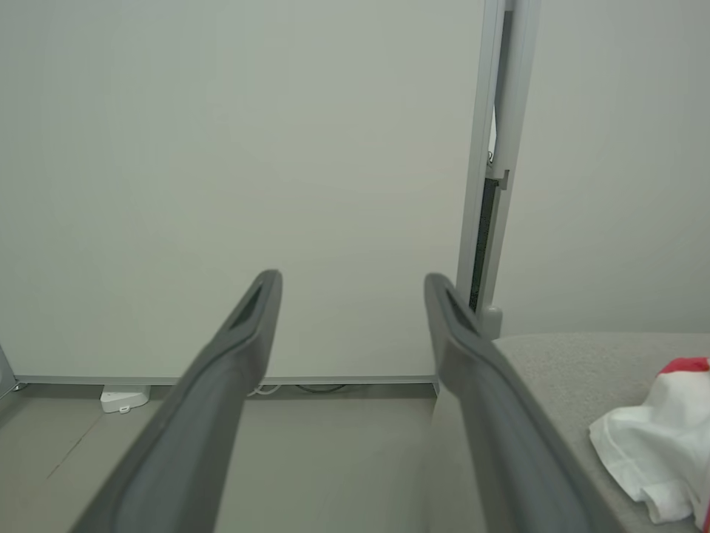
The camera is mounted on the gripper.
the spot at pixel 353,323 camera range: 703 mm
the spot at pixel 328,486 distance from viewpoint: 616 mm
the spot at pixel 543,196 distance to camera: 608 mm
